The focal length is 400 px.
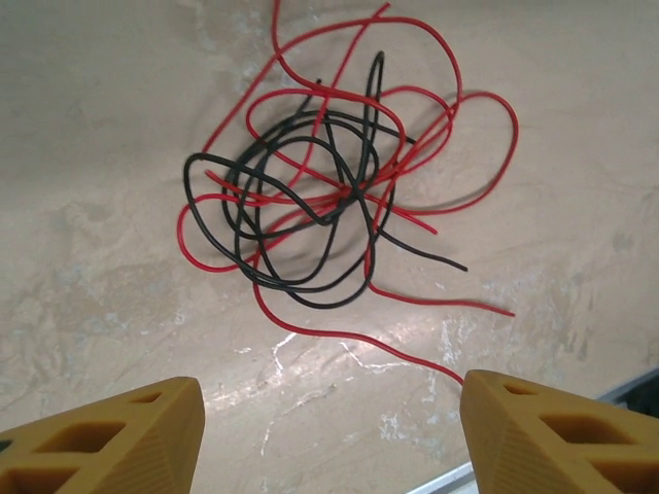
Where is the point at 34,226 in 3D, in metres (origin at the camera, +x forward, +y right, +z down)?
(0.217, -0.159, -0.010)

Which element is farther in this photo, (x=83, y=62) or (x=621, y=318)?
(x=621, y=318)

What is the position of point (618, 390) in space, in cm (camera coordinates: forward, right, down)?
(35.0, 25.8, 12.9)

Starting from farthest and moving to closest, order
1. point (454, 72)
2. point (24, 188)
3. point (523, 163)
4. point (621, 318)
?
1. point (621, 318)
2. point (523, 163)
3. point (454, 72)
4. point (24, 188)

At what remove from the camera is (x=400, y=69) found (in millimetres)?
273

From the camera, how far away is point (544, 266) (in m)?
0.318

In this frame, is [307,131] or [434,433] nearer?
[307,131]

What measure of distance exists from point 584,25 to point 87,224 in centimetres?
38.7

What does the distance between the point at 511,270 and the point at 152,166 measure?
0.264m

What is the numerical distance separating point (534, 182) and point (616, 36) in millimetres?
143

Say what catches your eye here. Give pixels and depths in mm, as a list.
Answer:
- beige counter [93, 113]: 222 mm

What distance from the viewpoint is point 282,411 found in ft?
0.867

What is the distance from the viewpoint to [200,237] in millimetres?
243

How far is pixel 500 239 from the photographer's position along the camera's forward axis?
304 millimetres

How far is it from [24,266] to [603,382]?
0.440 meters

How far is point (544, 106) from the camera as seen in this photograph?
30.8cm

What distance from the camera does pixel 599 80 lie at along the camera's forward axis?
32.2cm

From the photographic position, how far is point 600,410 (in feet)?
0.231
